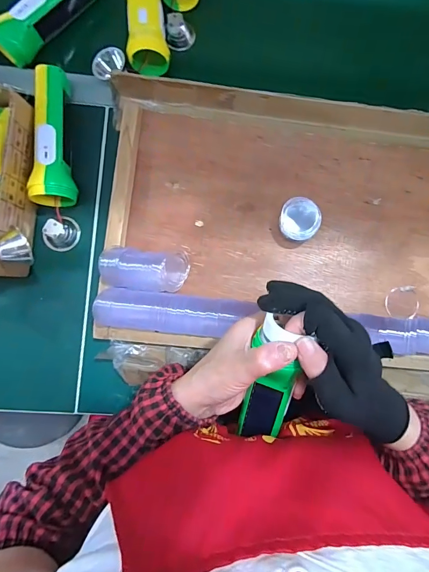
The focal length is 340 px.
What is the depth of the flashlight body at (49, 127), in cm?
41.7
